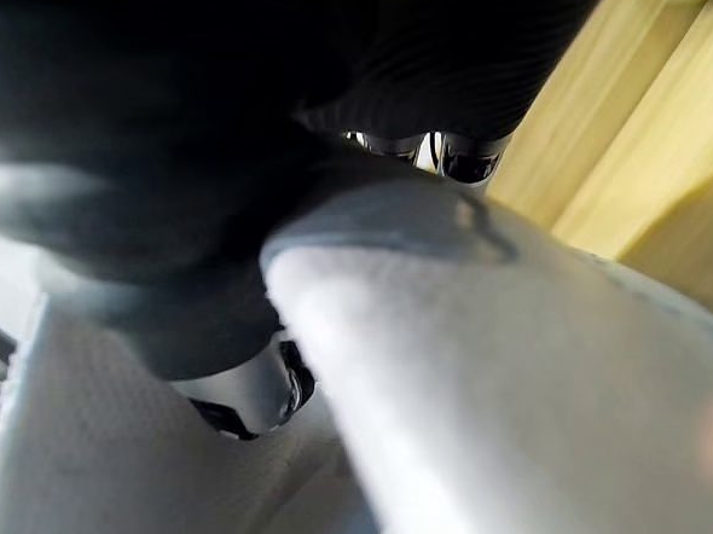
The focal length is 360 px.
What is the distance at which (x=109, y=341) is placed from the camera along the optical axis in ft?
0.20

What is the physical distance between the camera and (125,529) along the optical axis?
6.1 cm

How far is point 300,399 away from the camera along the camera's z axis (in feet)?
0.25

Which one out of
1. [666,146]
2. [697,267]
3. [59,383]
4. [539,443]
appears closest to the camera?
[539,443]

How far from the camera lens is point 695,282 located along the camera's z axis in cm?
8.0

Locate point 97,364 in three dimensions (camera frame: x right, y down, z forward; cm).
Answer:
(-4.4, 1.6, 6.0)

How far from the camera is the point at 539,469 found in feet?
0.12

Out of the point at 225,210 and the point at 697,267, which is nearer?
the point at 225,210

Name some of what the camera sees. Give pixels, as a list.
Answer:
- pale band (494, 395)

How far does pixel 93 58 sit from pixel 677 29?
6.68 inches

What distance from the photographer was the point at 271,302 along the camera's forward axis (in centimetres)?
5.5

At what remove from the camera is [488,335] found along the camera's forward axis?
4.4 centimetres

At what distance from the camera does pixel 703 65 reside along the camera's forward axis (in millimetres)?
104

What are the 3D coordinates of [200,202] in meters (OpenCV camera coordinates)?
(-0.017, -0.007, 0.041)

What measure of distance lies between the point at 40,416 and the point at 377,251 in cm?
6.0

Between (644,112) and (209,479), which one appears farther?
(644,112)

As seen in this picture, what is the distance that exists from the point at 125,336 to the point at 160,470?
3.2 centimetres
